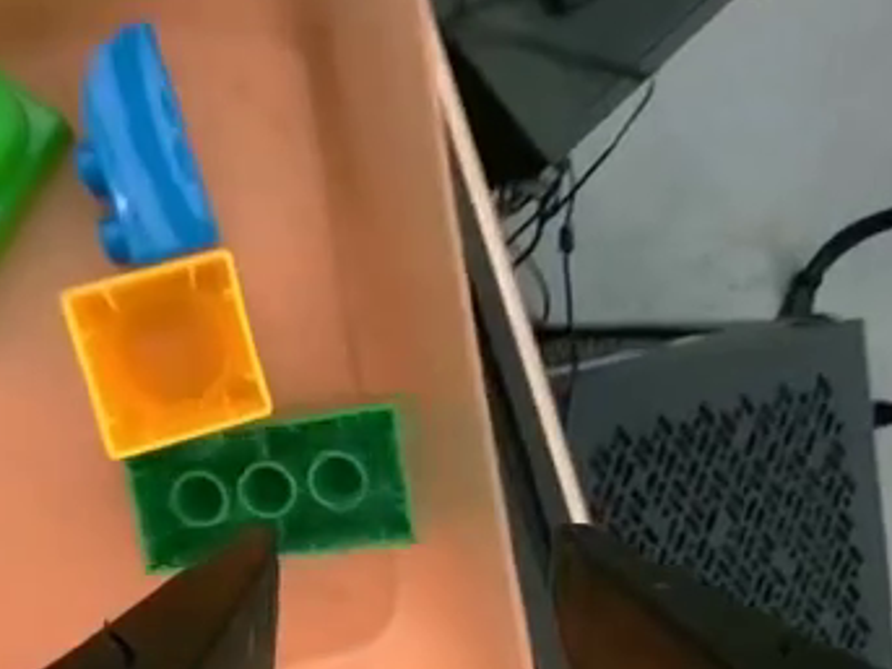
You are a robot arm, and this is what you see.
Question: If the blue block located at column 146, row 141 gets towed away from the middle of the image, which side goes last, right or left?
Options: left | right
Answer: right

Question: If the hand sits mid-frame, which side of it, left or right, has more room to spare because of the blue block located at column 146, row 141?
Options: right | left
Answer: right

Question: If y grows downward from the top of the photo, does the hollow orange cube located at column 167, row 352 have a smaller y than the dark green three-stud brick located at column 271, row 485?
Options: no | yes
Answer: yes

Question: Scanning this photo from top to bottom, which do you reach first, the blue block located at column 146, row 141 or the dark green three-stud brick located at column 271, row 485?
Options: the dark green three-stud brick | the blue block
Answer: the blue block

